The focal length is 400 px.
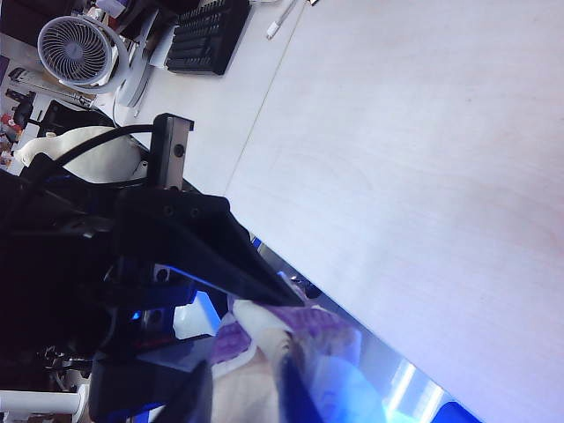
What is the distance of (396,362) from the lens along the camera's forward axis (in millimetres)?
299

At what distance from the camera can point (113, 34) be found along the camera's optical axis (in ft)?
4.303

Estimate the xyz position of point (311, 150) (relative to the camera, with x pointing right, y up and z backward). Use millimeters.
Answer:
(26, 64, -425)

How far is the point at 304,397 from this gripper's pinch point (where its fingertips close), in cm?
1.9

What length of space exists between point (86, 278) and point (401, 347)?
0.645 ft

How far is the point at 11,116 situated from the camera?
4.846m

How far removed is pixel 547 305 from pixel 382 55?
26.5cm

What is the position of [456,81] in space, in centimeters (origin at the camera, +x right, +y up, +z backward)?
(12.6, 9.6, -30.0)

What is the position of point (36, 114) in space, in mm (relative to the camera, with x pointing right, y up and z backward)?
(-2850, 1094, -4580)

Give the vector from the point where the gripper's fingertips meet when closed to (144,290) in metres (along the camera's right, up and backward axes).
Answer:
(-0.057, 0.000, -0.090)

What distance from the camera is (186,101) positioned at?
874 mm

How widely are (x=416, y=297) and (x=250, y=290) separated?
6.26 inches

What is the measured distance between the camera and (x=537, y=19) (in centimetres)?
26.2

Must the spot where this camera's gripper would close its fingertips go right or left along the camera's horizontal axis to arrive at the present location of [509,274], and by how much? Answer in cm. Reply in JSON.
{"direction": "right", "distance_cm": 13.5}

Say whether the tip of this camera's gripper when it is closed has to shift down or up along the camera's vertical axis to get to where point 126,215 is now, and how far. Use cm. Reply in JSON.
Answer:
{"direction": "up", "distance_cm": 3.5}

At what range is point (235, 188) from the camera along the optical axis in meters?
0.547

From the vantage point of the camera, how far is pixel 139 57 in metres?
1.342

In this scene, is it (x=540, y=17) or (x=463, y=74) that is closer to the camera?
(x=540, y=17)

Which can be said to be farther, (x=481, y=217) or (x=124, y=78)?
(x=124, y=78)

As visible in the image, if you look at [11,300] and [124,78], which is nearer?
[11,300]

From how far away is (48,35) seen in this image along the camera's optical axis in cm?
119.2

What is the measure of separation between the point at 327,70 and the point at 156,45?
106.1 centimetres

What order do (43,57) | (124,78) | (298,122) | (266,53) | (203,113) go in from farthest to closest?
(124,78), (43,57), (203,113), (266,53), (298,122)

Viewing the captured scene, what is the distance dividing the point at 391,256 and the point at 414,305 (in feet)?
0.137

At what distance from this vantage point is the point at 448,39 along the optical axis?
319 millimetres

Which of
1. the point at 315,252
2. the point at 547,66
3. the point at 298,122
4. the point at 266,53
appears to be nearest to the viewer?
the point at 547,66

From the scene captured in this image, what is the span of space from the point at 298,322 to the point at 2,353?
0.143 metres
